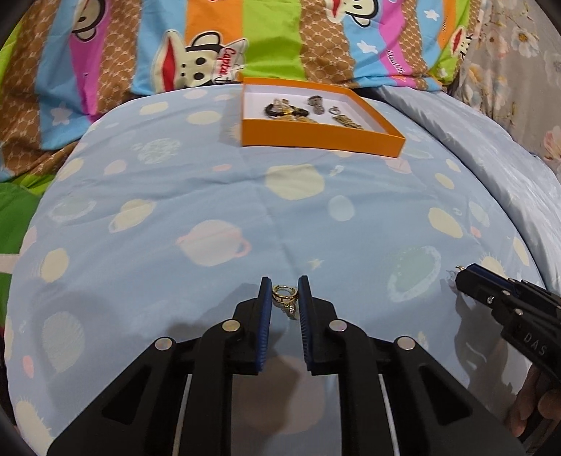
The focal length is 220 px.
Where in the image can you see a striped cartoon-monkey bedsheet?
(175, 43)

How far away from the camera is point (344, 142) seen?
9.43 inches

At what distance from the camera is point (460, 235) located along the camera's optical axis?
18.4cm

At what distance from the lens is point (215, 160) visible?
208 millimetres

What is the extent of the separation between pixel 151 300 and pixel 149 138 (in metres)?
0.207

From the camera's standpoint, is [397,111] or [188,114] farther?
[397,111]

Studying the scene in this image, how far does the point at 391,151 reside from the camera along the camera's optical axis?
25.5 cm

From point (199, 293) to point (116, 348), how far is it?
0.068 metres

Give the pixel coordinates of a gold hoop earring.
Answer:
(284, 296)

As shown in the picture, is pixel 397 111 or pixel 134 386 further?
pixel 397 111

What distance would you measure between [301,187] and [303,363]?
0.465 feet

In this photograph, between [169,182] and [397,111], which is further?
[397,111]

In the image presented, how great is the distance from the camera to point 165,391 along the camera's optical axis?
0.144ft

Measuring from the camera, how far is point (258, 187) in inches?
7.47

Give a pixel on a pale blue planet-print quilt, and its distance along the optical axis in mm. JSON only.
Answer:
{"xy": [211, 192], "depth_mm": 181}

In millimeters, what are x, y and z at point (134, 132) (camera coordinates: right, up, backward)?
(-200, 129, -237)

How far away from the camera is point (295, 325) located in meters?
0.122

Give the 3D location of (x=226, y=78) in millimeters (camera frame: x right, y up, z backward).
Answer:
(-116, 315, -388)

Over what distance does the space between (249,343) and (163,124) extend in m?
0.299

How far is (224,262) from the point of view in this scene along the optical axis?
0.142 meters

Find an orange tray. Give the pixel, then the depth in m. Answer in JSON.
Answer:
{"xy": [320, 136], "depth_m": 0.231}
